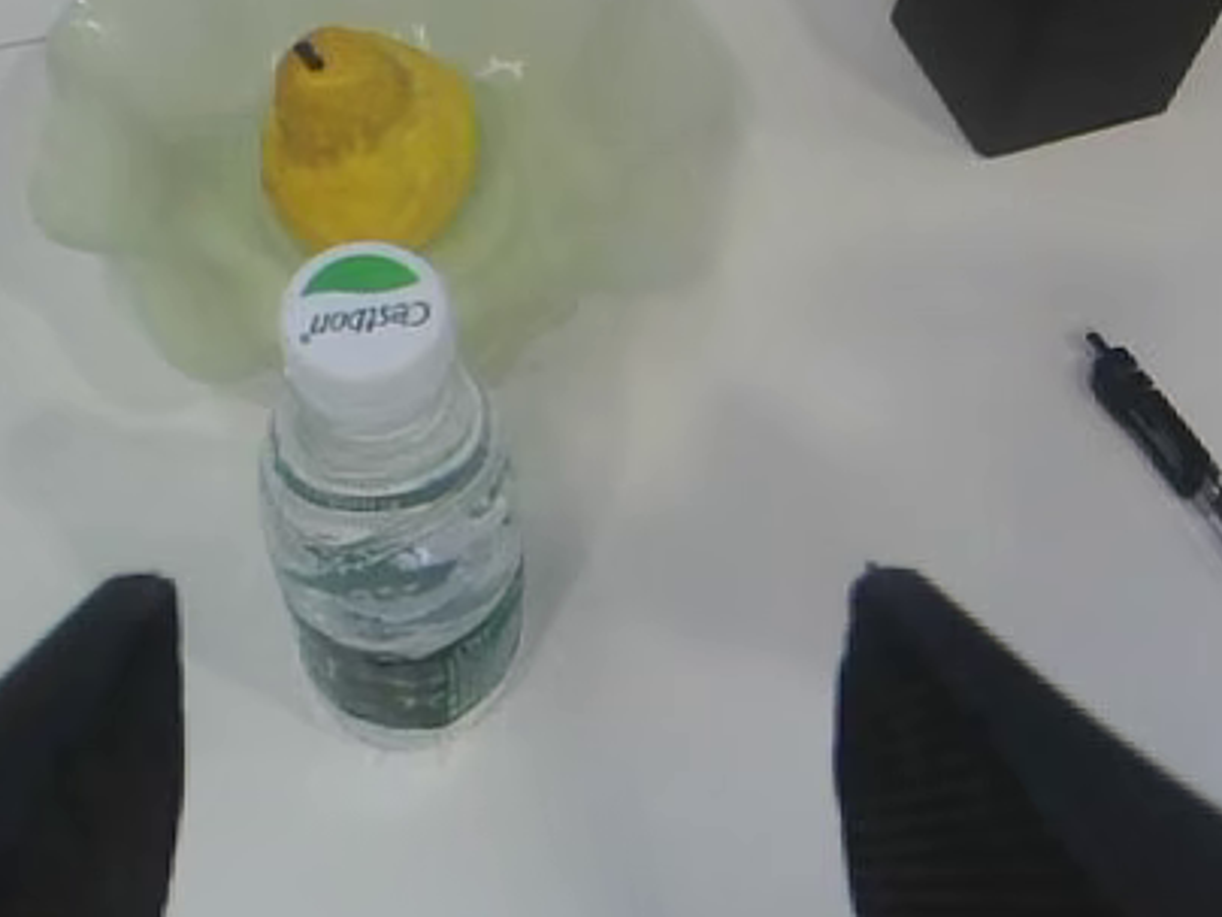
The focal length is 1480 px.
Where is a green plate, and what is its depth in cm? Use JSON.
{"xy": [633, 65], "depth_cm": 49.0}
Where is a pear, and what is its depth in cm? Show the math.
Pixel: (367, 140)
Edges: (261, 140), (476, 140)
Size in the image = 476 − 261 = 215 px
Real size ≈ 6.7 cm
Depth = focal length × real size / size in the image = 1480 × 6.7 / 215 = 46.1 cm
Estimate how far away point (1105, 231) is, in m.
0.496
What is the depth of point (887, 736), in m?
0.107
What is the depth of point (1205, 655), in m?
0.414
